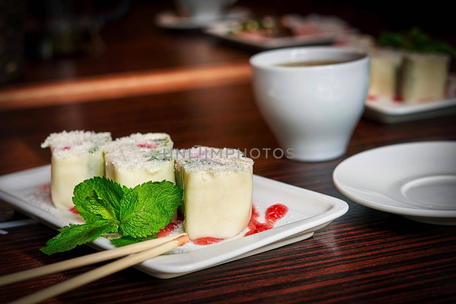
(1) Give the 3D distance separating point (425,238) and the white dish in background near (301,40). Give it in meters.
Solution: roughly 0.510 meters
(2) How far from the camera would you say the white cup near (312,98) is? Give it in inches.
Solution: Its depth is about 20.2 inches.
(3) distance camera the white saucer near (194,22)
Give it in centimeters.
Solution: Maybe 115.9 centimeters.
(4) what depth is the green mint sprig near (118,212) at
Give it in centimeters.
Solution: Close to 41.6 centimeters.
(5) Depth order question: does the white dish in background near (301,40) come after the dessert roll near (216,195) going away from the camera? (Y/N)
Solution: Y.
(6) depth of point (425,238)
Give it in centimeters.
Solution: Maybe 41.6 centimeters.
